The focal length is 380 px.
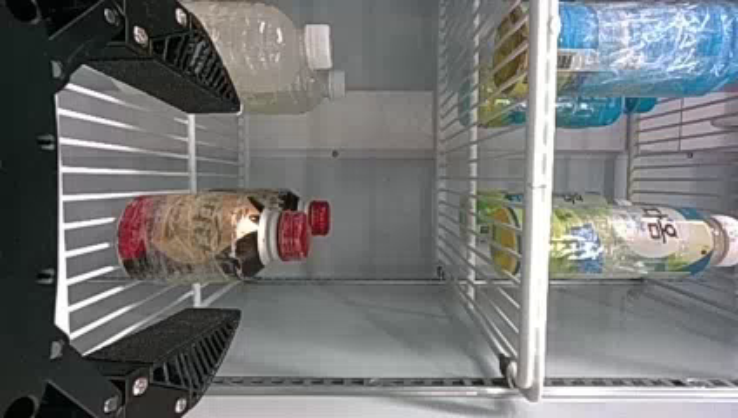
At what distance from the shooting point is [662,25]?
9.98 inches

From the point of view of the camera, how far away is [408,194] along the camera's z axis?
1.850 feet

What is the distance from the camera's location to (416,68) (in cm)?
54.6

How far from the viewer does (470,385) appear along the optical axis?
26.3cm

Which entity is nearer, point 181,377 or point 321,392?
point 181,377

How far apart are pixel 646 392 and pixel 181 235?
338 millimetres

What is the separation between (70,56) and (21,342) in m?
0.071

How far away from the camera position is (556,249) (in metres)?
0.271

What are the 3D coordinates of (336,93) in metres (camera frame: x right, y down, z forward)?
(-0.040, -0.120, 0.397)

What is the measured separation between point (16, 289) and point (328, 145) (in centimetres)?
48.8

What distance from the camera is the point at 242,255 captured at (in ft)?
0.873

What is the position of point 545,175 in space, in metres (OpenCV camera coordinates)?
(0.097, -0.018, 0.215)

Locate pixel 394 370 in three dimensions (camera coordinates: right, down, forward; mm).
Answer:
(15, 126, 291)

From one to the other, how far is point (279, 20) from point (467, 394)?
0.950 ft

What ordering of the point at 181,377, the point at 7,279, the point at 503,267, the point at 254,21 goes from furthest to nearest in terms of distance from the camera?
the point at 503,267
the point at 254,21
the point at 181,377
the point at 7,279

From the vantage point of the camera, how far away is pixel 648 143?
52.3 cm

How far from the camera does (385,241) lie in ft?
1.862

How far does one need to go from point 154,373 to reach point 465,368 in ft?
0.782

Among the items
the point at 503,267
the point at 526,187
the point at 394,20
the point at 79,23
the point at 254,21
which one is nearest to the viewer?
the point at 79,23

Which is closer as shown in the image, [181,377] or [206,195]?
[181,377]

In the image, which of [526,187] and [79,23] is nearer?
[79,23]

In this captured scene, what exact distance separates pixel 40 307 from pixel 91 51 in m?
0.068

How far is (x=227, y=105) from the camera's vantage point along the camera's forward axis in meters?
0.177
